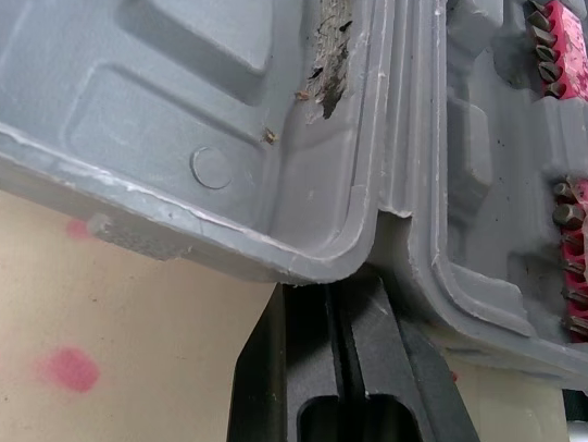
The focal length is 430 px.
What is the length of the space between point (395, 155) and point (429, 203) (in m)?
0.011

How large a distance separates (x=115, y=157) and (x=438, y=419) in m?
0.066

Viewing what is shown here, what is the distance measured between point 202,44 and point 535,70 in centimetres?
11.7

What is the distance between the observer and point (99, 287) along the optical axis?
0.301 ft

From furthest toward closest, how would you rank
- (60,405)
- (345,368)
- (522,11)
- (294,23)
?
1. (522,11)
2. (294,23)
3. (60,405)
4. (345,368)

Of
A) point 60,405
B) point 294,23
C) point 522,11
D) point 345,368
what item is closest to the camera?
point 345,368

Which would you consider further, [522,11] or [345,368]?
[522,11]

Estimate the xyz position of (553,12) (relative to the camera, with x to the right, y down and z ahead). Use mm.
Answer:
(93, -75, 155)

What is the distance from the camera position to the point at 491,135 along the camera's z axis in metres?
0.124

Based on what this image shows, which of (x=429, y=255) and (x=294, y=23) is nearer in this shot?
(x=429, y=255)

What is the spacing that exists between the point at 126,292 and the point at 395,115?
6.7 centimetres

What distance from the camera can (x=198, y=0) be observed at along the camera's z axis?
0.090m

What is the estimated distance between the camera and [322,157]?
0.084 m

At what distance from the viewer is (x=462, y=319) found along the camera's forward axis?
0.256 feet

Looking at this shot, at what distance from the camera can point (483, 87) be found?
0.429 feet

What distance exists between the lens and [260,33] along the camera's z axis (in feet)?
0.319

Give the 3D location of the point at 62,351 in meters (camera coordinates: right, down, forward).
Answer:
(-0.049, 0.028, 0.089)

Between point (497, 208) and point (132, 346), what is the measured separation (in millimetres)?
97

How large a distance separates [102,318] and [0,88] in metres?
0.050

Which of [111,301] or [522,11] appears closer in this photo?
[111,301]

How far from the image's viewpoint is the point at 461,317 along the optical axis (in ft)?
0.256

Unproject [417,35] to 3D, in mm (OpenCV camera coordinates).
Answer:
(27, -41, 94)

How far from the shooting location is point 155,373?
92mm
